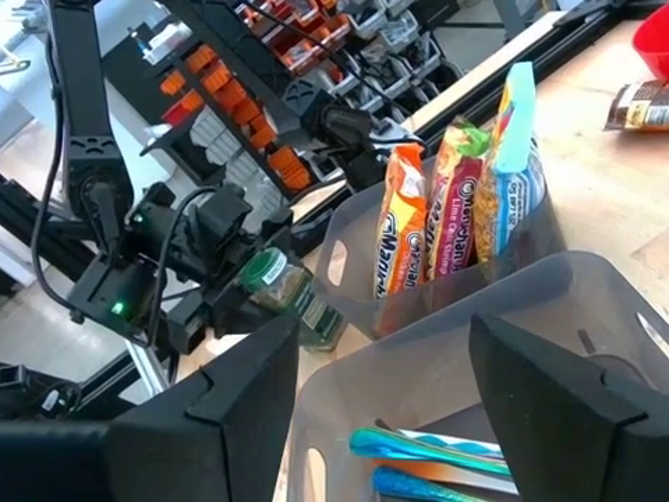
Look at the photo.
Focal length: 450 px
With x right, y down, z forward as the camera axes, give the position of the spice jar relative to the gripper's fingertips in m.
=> (-0.068, 0.006, 0.304)
